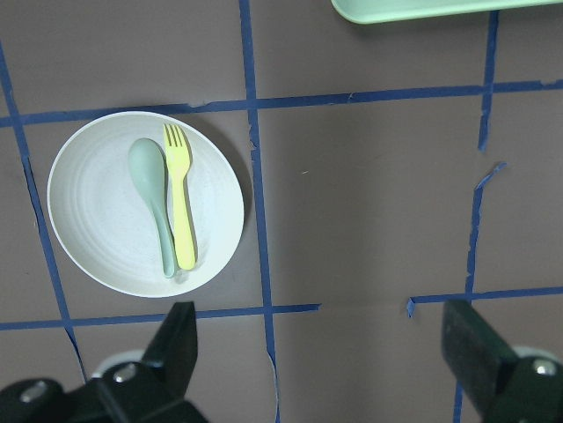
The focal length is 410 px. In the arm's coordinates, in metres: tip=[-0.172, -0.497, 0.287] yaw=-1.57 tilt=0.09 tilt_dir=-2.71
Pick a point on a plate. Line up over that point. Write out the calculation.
Plate: at (104, 226)
Spot straight below the gripper: (294, 168)
Error right in the image ~ -0.209 m
Error up in the image ~ -0.061 m
Image right, in the arm's axes = (cos(yaw), sin(yaw)) = (cos(-1.57), sin(-1.57)) = (0.001, -1.000)
Image up, in the arm's axes = (-sin(yaw), cos(yaw)) = (1.000, 0.001)
Move = error right * image right + error up * image up = -0.209 * (0.001, -1.000) + (-0.061) * (1.000, 0.001) = (-0.061, 0.209) m
New position = tip + move = (-0.172, -0.497) + (-0.061, 0.209) = (-0.233, -0.288) m
Distance to move = sqrt((-0.061)**2 + 0.209**2) = 0.218 m
Lined up before moving (within 0.02 m)? 0.218 >= 0.02, so no
